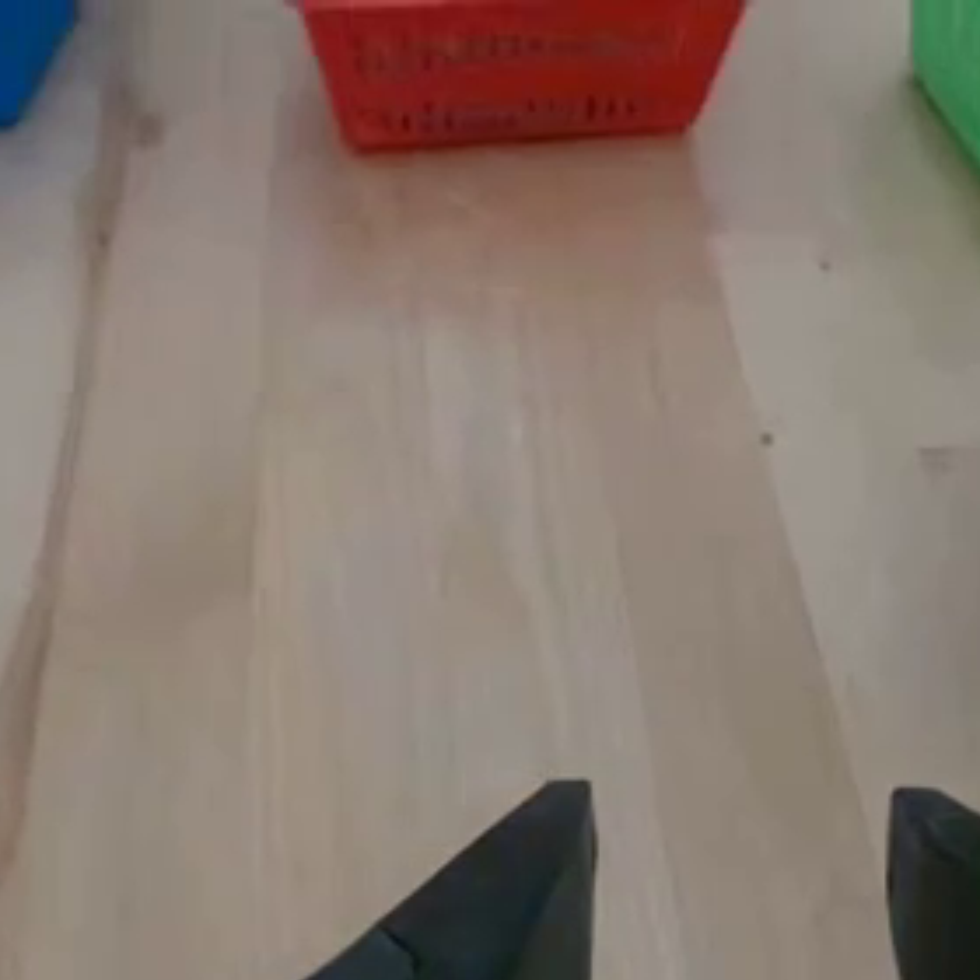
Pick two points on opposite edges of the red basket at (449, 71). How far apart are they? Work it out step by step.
Actual size: about 12.8 cm
Edge pixels: (323, 75), (712, 75)
Size in pixels = 712 - 323 = 389 px
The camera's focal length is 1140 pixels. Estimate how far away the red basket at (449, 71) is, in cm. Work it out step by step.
Depth = focal length * actual size / size in pixels = 1140 * 12.8 / 389 = 37.5 cm
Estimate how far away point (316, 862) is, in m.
0.25
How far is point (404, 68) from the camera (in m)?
0.36
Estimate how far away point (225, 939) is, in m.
0.23
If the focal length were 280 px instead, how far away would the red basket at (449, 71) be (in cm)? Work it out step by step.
Depth = focal length * actual size / size in pixels = 280 * 12.8 / 389 = 9.2 cm
